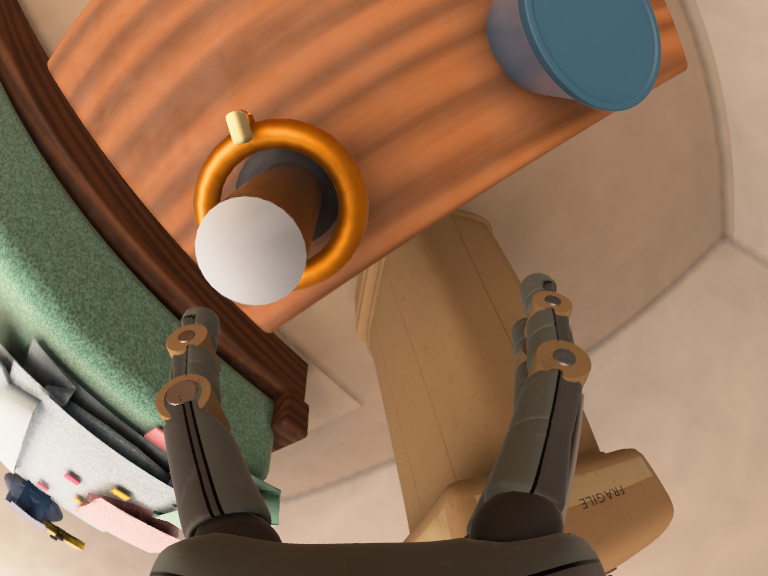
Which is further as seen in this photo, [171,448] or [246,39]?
[246,39]

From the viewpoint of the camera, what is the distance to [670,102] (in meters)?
0.910

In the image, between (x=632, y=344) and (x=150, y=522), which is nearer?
(x=150, y=522)

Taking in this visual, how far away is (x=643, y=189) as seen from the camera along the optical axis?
111.2cm

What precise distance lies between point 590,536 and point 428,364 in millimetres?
364

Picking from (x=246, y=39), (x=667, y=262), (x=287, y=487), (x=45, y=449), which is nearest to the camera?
(x=246, y=39)

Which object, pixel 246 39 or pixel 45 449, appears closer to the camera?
pixel 246 39

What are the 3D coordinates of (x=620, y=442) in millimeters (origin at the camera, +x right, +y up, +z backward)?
(1055, -690, -1104)

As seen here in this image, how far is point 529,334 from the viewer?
88mm

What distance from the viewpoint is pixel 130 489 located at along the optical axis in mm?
665

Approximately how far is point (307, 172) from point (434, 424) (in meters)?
0.393

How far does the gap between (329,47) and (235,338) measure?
0.992 metres

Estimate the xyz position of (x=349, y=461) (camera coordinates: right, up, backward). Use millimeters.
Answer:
(-203, -1021, -1762)

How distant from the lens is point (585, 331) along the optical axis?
4.814ft

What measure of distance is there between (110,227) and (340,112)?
95.0 cm

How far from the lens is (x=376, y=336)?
2.909ft

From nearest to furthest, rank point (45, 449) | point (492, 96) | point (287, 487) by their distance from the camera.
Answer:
point (492, 96), point (45, 449), point (287, 487)

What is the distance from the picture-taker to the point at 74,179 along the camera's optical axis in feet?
2.151

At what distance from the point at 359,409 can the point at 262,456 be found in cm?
70.1

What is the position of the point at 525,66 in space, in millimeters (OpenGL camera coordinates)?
(101, 158, -184)

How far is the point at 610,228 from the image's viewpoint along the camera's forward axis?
119.2 cm

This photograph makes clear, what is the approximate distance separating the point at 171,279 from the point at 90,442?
544 millimetres

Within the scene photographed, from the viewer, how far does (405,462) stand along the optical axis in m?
0.553
